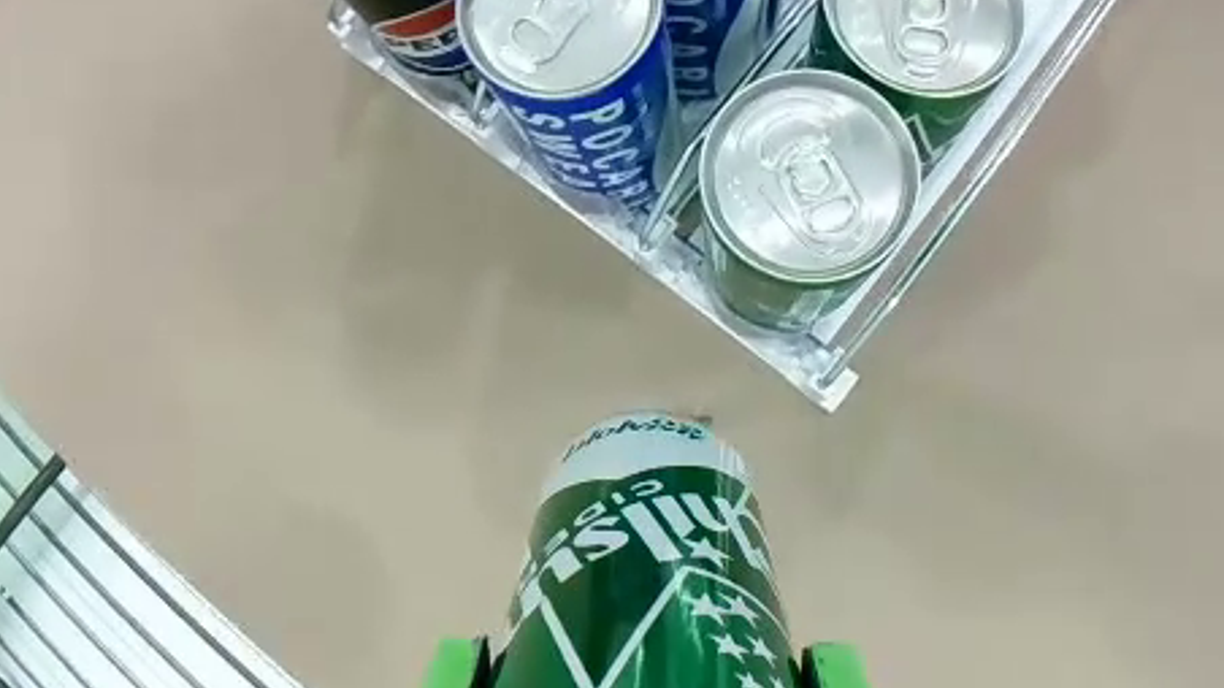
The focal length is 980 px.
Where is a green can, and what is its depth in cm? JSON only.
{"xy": [919, 20], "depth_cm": 21.6}
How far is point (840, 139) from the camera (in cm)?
21.9
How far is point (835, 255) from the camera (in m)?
0.222
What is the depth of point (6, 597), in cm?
54.0
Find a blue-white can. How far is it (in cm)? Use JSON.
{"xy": [559, 1], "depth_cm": 22.6}
